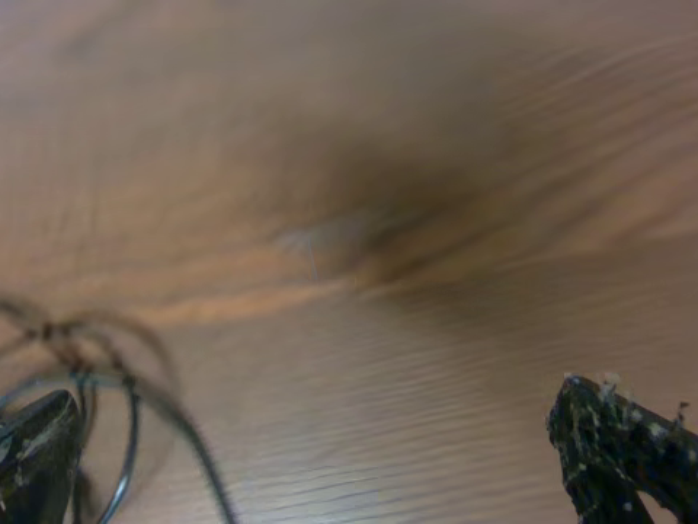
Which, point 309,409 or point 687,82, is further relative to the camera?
point 687,82

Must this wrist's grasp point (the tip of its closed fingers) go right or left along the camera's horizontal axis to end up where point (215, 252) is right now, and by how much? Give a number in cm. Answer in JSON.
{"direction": "left", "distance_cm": 7.6}

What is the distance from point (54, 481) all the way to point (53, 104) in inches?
14.05

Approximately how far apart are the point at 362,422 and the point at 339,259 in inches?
3.71

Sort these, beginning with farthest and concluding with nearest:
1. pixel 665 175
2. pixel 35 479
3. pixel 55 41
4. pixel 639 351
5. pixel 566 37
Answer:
pixel 55 41 > pixel 566 37 > pixel 665 175 > pixel 639 351 > pixel 35 479

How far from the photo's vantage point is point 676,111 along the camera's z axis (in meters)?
0.297

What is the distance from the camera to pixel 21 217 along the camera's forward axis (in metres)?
0.317

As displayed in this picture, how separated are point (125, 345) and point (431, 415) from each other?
18.7cm

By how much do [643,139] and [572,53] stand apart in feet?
0.236

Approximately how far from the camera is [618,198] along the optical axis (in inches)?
11.19

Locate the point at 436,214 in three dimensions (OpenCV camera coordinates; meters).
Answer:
(0.052, -0.028, 0.291)

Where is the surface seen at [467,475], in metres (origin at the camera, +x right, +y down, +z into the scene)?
(0.060, 0.109, 0.247)

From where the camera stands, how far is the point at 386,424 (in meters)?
0.258

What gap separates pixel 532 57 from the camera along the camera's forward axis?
317 mm

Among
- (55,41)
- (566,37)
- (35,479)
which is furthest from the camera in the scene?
(55,41)

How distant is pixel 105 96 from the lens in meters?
0.342

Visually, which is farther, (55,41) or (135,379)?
(55,41)

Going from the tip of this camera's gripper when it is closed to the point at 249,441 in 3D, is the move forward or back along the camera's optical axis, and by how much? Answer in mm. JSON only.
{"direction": "forward", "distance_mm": 166}

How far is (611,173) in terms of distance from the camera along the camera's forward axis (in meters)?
0.289

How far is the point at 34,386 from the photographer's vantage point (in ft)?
0.916

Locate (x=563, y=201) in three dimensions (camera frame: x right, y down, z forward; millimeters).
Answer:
(124, -35, 286)

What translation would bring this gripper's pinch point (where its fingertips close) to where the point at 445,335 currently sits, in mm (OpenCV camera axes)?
(62, 6, 175)

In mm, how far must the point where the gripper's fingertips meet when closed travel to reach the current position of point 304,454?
177

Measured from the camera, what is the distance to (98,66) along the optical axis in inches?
13.84

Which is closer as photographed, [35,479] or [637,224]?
[35,479]

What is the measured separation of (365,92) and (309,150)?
0.057 m

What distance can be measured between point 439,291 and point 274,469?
0.135 m
